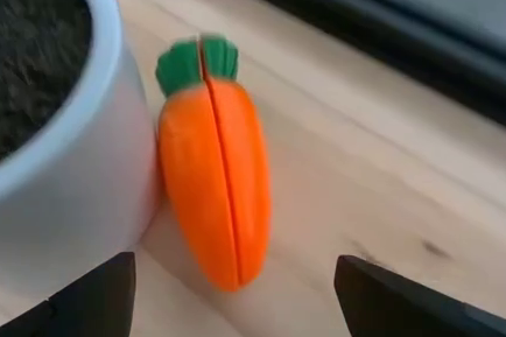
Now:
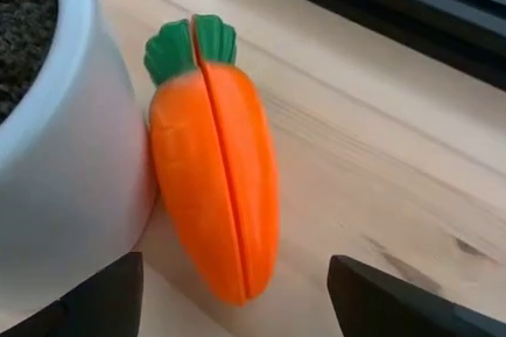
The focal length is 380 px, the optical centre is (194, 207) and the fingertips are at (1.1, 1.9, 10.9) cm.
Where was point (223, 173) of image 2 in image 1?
[223, 177]
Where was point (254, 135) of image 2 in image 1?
[251, 145]
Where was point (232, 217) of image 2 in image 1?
[230, 215]
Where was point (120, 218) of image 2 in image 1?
[130, 212]
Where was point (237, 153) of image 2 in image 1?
[236, 160]
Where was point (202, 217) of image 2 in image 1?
[203, 215]
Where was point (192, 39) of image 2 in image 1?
[200, 57]
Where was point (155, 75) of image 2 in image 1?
[165, 86]
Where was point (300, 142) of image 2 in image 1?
[291, 151]
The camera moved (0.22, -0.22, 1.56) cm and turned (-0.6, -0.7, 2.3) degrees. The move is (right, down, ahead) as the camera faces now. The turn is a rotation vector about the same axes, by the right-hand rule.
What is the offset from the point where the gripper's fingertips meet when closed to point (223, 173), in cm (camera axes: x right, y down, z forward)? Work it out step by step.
In image 1: (223, 177)
Lens distortion: small
Corrected for the turn = (223, 177) rotated by (0.6, 0.7, -2.3) degrees = (226, 172)
Disparity in x = 226 - 223 = 3 px, too small to triangulate
Estimated depth: about 10.1 cm
Right of the camera = (x - centre x) * depth / focal length = (223 - 194) * 10.1 / 380 = 0.8 cm
Down from the camera = (y - centre y) * depth / focal length = (173 - 207) * 10.1 / 380 = -0.9 cm
Offset = (right, down, depth) - fingertips = (0.8, -0.9, 10.1) - (1.1, 1.9, 10.9) = (-0.3, -2.8, -0.8) cm
Is that point where the fingertips would close? no
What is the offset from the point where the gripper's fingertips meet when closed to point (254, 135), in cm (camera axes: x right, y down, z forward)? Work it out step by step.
In image 1: (251, 145)
Lens distortion: small
Corrected for the turn = (251, 145) rotated by (0.6, 0.7, -2.3) degrees = (253, 138)
Disparity in y = 138 - 135 = 3 px, too small to triangulate
Estimated depth: about 10.7 cm
Right of the camera = (x - centre x) * depth / focal length = (254 - 194) * 10.7 / 380 = 1.7 cm
Down from the camera = (y - centre y) * depth / focal length = (135 - 207) * 10.7 / 380 = -2.0 cm
Offset = (right, down, depth) - fingertips = (1.7, -2.0, 10.7) - (1.1, 1.9, 10.9) = (0.6, -3.9, -0.2) cm
Is that point where the fingertips would close? no
